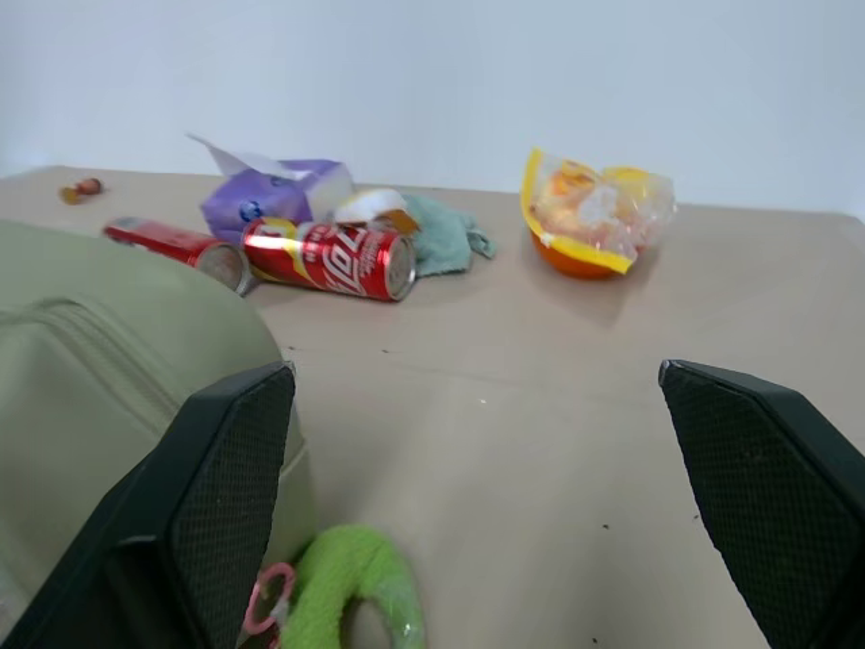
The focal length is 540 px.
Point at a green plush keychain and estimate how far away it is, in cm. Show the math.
Position in the image: (353, 561)
Edge pixels: (293, 587), (414, 587)
Size in the image = 414 - 293 = 121 px
Real size ~ 4.8 cm
Distance from the camera = focal length * real size / size in the image = 540 * 4.8 / 121 = 21.4 cm
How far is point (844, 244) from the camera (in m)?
0.487
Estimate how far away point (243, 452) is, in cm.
7.6
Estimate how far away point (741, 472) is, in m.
0.078
